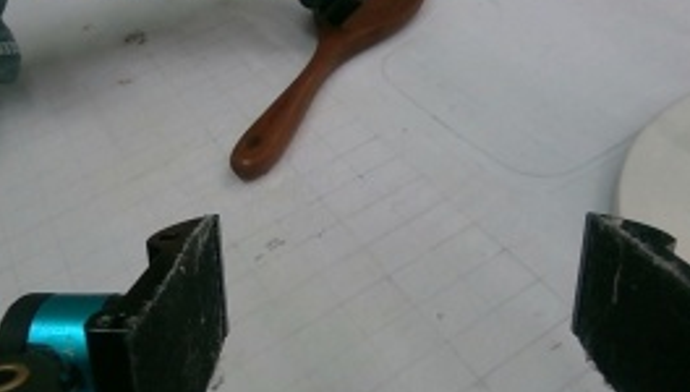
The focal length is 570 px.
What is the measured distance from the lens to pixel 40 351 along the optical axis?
69mm

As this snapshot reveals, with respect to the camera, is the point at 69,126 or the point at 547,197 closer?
the point at 547,197

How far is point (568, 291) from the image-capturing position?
22.4 cm

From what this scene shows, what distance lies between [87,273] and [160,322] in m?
0.214

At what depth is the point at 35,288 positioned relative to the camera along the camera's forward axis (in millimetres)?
264

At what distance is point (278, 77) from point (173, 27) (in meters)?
0.116

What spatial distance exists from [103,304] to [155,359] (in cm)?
1.0

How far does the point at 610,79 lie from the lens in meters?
0.312

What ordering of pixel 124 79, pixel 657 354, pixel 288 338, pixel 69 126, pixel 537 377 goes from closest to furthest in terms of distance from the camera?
1. pixel 657 354
2. pixel 537 377
3. pixel 288 338
4. pixel 69 126
5. pixel 124 79

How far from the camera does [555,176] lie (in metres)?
0.268

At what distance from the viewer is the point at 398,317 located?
0.227 metres

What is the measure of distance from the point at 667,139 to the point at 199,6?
1.102 feet

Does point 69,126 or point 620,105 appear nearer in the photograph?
point 620,105

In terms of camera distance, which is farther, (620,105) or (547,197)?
(620,105)

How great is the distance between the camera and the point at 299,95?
0.322 meters

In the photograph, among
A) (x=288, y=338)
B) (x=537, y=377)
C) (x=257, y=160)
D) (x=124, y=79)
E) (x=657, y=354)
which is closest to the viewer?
(x=657, y=354)

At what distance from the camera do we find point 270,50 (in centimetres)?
38.0

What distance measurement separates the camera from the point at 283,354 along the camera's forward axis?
22.2cm

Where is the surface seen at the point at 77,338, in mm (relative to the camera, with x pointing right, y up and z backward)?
(-34, -18, -72)

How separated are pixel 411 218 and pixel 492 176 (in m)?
0.046

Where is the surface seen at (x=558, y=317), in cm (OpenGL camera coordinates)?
(8.2, -4.7, -21.7)

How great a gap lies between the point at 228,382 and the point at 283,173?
0.116 m

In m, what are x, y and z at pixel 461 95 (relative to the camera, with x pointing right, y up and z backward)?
(0.065, 0.055, -0.320)
